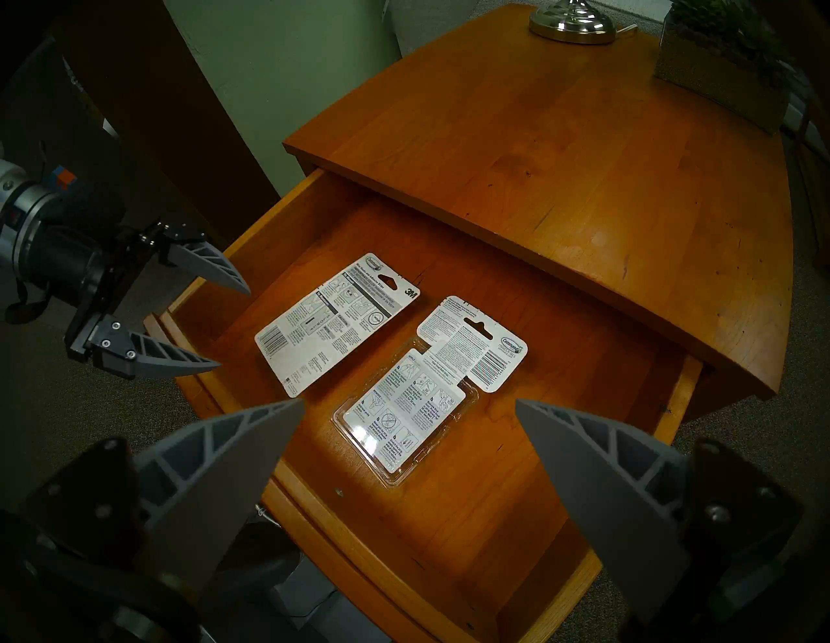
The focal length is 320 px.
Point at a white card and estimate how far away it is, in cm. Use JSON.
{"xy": [321, 329], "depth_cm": 33.6}
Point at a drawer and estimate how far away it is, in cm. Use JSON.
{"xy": [471, 552], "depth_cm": 24.1}
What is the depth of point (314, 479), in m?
0.24
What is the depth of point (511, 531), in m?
0.24
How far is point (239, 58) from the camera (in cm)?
54.6
